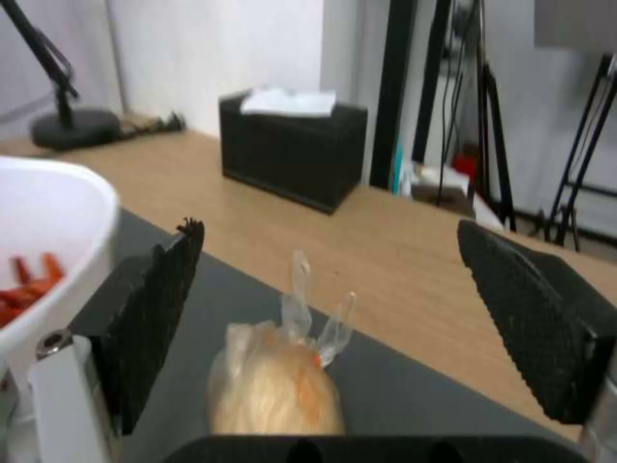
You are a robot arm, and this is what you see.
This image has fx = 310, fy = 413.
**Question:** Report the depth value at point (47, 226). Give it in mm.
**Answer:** 251 mm

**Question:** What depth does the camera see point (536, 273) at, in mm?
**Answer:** 87 mm

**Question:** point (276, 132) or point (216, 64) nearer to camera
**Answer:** point (276, 132)

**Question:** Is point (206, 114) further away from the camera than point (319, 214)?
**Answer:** yes

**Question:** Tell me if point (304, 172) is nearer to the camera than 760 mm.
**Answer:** yes

